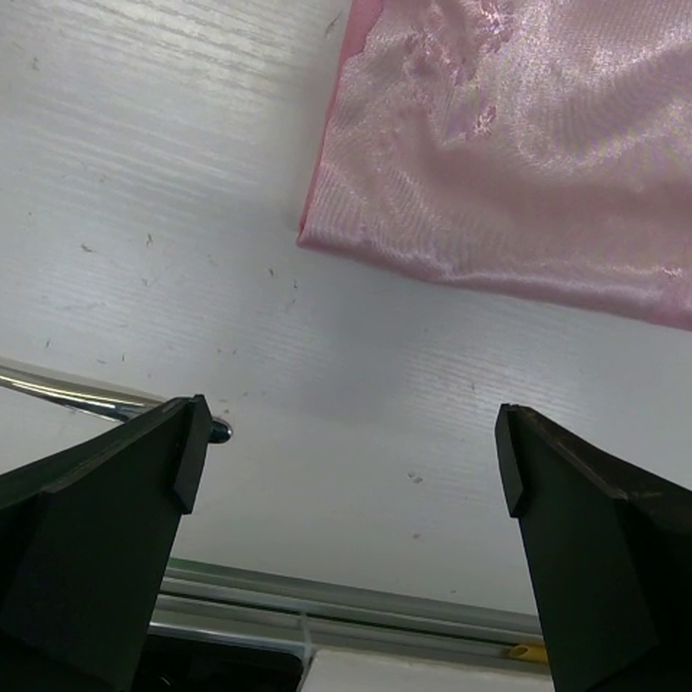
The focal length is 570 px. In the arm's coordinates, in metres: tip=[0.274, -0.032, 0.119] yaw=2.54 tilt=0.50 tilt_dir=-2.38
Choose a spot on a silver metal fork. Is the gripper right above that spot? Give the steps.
Silver metal fork: pixel (26, 378)
Going straight down, the gripper lands at: (331, 293)
Gap right in the image ≈ -0.138 m
Gap up in the image ≈ -0.038 m
Image right, in the arm's axes = (cos(yaw), sin(yaw)) = (cos(2.54), sin(2.54)) = (-0.824, 0.566)
Image up, in the arm's axes = (-sin(yaw), cos(yaw)) = (-0.566, -0.824)
Move = gap right * image right + gap up * image up = -0.138 * (-0.824, 0.566) + (-0.038) * (-0.566, -0.824) = (0.135, -0.047) m
Target = tip + move = (0.274, -0.032) + (0.135, -0.047) = (0.409, -0.079) m
Length of the move = sqrt(0.135^2 + (-0.047)^2) = 0.143 m
Lined up (within 0.02 m)? 0.143 >= 0.02, so no
